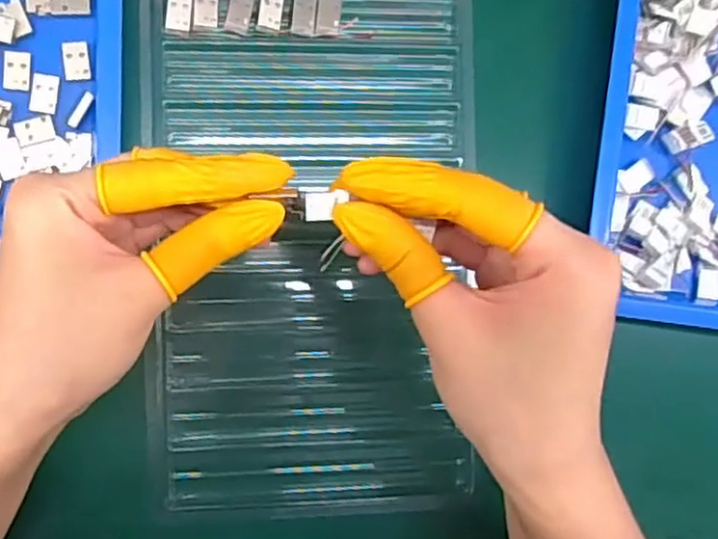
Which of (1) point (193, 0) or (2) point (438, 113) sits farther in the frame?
(2) point (438, 113)

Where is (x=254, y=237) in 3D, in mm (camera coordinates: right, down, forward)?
(-37, -11, 235)

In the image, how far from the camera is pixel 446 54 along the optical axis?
0.351m

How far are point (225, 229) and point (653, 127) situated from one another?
0.799ft

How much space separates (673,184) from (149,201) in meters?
0.280

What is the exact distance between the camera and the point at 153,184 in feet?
0.731

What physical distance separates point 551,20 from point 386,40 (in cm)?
9.3

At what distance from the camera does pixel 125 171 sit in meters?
0.220

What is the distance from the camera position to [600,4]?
371 mm

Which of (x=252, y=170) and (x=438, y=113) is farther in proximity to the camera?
(x=438, y=113)

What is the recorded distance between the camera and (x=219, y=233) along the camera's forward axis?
0.231m

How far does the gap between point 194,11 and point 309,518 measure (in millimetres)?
259

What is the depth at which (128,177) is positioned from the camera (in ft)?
0.722

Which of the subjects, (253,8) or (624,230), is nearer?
(253,8)

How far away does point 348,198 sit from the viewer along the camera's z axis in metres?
0.237

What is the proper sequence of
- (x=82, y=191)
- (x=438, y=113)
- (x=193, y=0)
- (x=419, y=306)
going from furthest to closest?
(x=438, y=113)
(x=193, y=0)
(x=419, y=306)
(x=82, y=191)

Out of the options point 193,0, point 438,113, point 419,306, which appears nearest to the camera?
point 419,306

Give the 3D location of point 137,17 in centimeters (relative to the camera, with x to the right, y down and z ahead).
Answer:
(-10.9, -12.4, 32.4)

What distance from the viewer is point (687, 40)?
37.3cm

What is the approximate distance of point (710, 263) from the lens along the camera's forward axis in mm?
381

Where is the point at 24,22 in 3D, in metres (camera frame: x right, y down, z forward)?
(-0.158, -0.117, 0.305)

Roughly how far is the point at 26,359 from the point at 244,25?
0.193 metres

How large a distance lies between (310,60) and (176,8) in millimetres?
69
